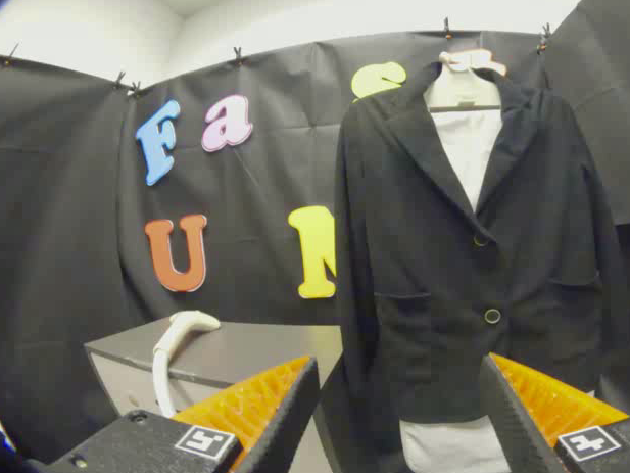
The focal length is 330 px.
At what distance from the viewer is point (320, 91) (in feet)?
3.271

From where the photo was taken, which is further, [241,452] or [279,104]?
[279,104]

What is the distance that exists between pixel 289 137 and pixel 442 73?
2.018 feet

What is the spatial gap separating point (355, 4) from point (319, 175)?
0.849m

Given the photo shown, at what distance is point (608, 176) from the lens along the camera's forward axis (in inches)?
23.23

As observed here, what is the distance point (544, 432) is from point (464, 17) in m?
1.369

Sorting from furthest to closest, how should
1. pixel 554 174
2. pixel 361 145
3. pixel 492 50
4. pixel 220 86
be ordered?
pixel 220 86 → pixel 492 50 → pixel 361 145 → pixel 554 174

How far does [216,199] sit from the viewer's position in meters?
1.095

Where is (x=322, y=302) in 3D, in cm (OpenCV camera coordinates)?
(1.6, 23.5, 101.1)

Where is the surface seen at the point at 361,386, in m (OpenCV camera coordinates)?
(0.065, 0.300, 0.516)

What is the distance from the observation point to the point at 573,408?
7.1 centimetres

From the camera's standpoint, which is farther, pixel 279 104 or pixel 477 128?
pixel 279 104

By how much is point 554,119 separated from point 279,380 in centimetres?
56.0

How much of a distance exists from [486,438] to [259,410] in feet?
1.590

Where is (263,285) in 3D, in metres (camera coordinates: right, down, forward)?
(-0.172, 0.180, 1.061)

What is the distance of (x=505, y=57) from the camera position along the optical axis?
84.1 cm

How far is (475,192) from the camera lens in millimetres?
427

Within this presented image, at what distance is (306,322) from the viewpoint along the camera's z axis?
1027 mm

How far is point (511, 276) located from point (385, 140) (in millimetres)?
302

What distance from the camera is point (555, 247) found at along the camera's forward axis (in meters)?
0.378

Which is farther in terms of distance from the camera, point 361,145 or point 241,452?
point 361,145

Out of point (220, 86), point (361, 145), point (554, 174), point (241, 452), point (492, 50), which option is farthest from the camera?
point (220, 86)

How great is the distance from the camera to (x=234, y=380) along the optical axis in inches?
16.99
